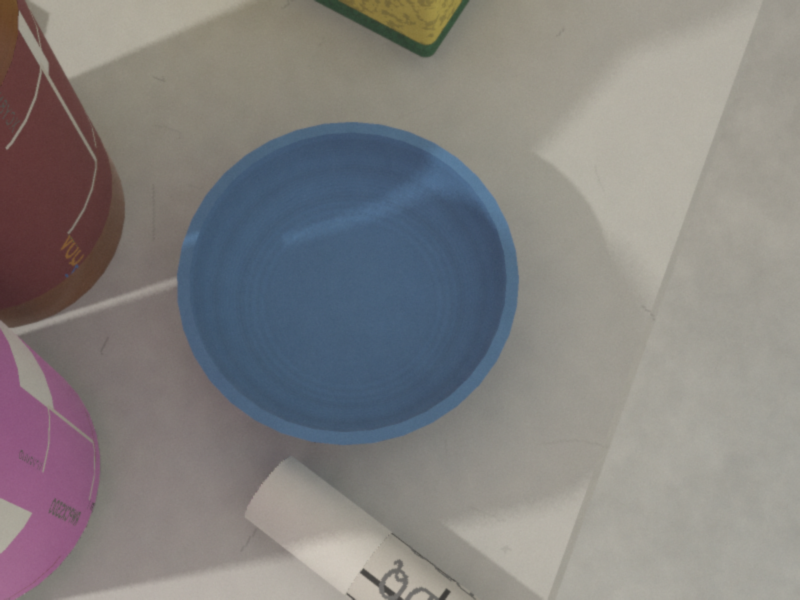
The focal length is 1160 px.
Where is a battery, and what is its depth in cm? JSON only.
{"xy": [344, 540], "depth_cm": 26.8}
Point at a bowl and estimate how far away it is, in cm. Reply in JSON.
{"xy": [347, 283], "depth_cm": 30.2}
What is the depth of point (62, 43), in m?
0.33
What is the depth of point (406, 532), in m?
0.29
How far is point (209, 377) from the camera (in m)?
0.27
